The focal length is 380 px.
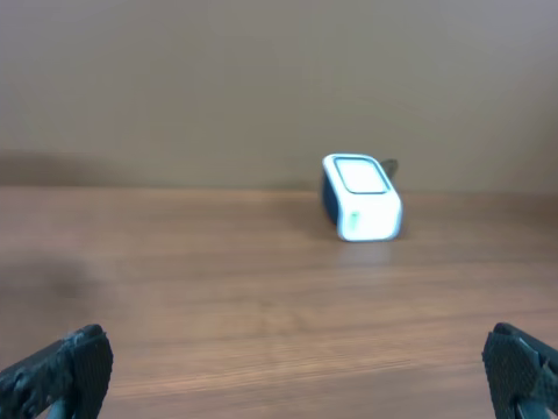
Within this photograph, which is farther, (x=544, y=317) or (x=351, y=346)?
(x=544, y=317)

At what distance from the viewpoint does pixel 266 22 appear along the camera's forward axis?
1.757 feet

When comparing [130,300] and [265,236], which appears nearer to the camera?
[130,300]

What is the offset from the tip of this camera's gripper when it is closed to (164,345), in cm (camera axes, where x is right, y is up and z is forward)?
(-10.4, -8.4, 23.8)

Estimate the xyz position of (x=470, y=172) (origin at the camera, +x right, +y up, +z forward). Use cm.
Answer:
(37.3, 7.1, 71.3)

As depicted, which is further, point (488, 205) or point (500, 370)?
point (488, 205)

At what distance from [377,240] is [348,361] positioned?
0.230 m

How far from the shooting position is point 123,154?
59.2 centimetres

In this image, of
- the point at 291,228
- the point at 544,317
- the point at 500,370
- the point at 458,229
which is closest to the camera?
the point at 500,370

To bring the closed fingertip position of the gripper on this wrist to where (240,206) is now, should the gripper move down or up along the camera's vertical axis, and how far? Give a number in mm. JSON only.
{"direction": "up", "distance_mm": 38}

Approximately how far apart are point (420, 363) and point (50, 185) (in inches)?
22.36

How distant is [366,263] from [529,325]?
0.190 metres

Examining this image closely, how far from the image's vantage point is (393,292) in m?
0.427

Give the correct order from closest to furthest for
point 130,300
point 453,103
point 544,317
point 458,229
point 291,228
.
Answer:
point 130,300 < point 544,317 < point 291,228 < point 458,229 < point 453,103

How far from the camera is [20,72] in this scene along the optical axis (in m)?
0.520

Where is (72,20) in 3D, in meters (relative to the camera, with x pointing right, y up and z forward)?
(-0.267, 0.245, 0.501)

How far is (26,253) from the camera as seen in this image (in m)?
0.436

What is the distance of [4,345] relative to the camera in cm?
32.0

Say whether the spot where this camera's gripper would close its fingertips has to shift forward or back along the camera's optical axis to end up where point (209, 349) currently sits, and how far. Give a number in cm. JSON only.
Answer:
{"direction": "forward", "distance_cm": 23.7}

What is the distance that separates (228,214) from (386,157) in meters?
0.306

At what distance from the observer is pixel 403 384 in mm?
314

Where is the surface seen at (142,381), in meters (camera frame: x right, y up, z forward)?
(-0.106, -0.134, 0.299)

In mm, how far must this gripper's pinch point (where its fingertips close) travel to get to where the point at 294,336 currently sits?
273

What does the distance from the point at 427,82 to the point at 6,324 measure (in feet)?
2.093

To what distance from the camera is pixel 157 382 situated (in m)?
0.299

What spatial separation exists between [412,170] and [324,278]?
13.91 inches

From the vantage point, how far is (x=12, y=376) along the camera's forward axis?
0.069 metres
